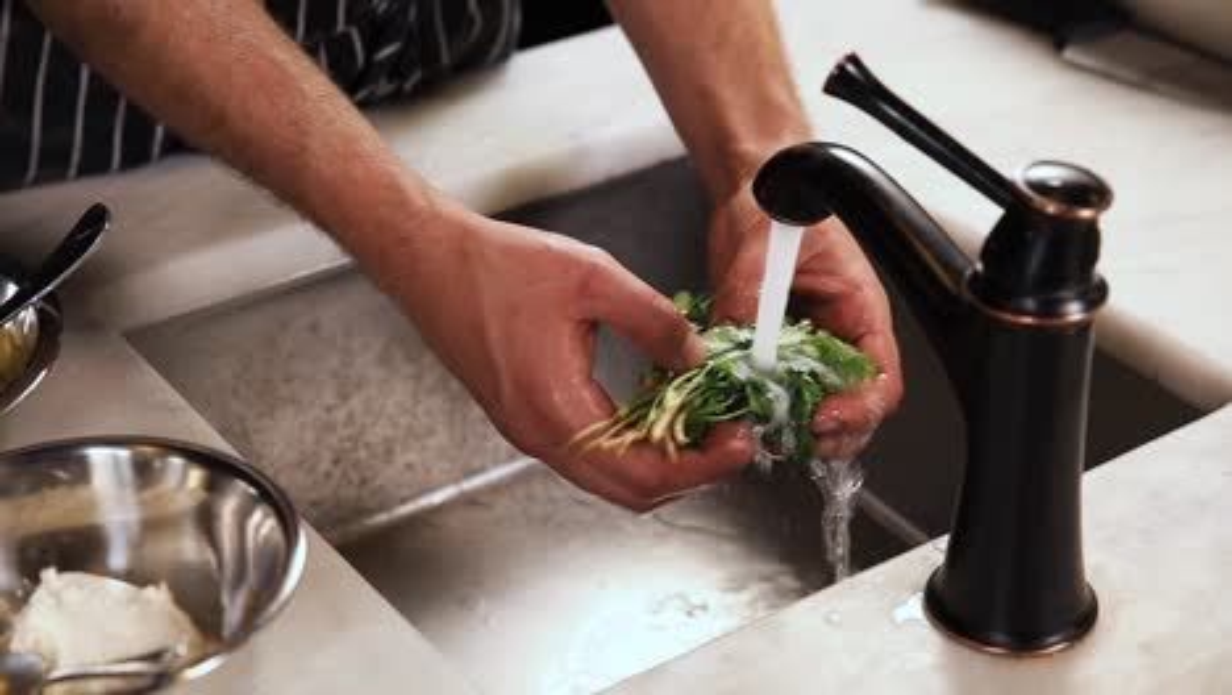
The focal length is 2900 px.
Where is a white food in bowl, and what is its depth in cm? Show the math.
Pixel: (98, 619)
Endpoints: (14, 619), (196, 627)
Apparent span = sqrt((196 - 14)^2 + (627 - 619)^2) = 182 px
Actual span ≈ 7.3 cm
Depth = focal length * actual span / apparent span = 2900 * 7.3 / 182 = 116.3 cm
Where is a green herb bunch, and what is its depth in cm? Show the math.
Pixel: (735, 390)
Endpoints: (575, 438), (867, 359)
Apparent span = sqrt((867 - 575)^2 + (438 - 359)^2) = 302 px
Actual span ≈ 13.2 cm
Depth = focal length * actual span / apparent span = 2900 * 13.2 / 302 = 126.8 cm
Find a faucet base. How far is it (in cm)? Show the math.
Pixel: (1004, 638)
Endpoints: (925, 614), (1085, 635)
Apparent span = sqrt((1085 - 925)^2 + (635 - 614)^2) = 161 px
Actual span ≈ 6.4 cm
Depth = focal length * actual span / apparent span = 2900 * 6.4 / 161 = 115.3 cm
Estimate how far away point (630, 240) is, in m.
1.612
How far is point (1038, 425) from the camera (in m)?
1.107
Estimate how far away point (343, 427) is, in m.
1.538
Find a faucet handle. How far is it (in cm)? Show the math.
Pixel: (914, 127)
Endpoints: (833, 69), (1017, 198)
Apparent span = sqrt((1017 - 833)^2 + (198 - 69)^2) = 225 px
Actual span ≈ 8.5 cm
Depth = focal length * actual span / apparent span = 2900 * 8.5 / 225 = 109.6 cm
